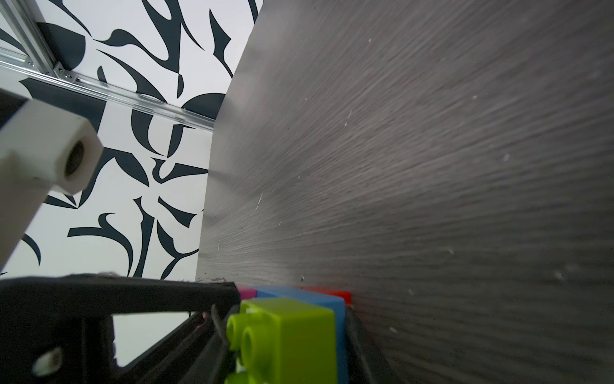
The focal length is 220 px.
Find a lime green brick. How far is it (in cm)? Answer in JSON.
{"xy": [280, 331], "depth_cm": 6.1}
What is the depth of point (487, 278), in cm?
6.4
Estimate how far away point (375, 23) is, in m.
0.12
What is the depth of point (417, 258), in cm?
8.3
